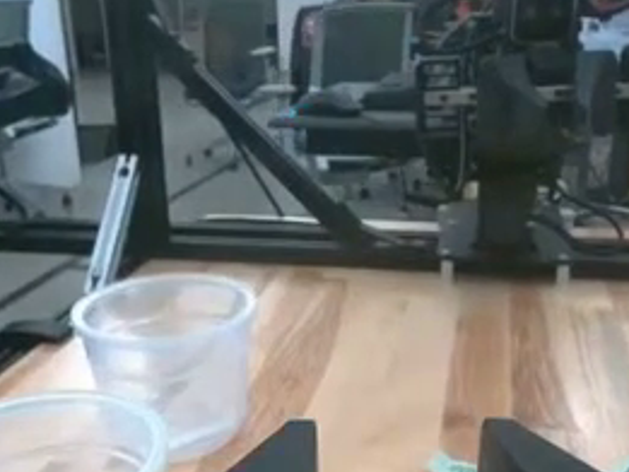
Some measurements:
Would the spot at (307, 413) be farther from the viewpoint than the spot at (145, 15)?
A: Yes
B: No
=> B
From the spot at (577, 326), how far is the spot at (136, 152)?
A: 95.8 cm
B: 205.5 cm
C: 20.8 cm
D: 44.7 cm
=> D
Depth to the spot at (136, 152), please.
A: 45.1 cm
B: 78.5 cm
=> B
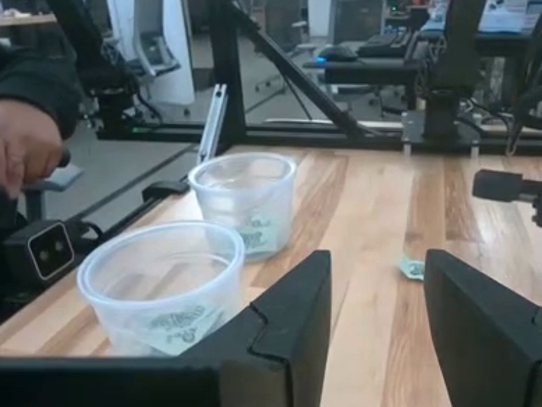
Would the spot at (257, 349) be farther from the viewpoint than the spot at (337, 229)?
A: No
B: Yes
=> A
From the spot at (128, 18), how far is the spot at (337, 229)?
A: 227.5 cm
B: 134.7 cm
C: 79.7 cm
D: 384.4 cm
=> D
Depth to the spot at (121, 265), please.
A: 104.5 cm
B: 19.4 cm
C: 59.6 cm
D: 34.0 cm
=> D
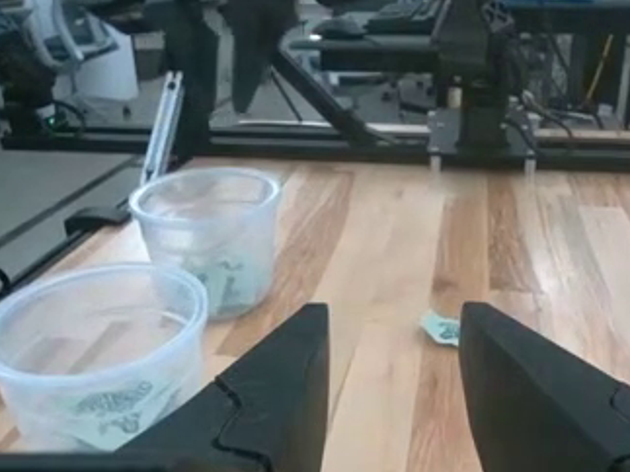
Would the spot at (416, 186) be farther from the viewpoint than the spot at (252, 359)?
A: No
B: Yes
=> B
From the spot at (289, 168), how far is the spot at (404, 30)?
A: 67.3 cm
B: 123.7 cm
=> A
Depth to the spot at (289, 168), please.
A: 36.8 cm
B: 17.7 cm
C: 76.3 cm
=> C
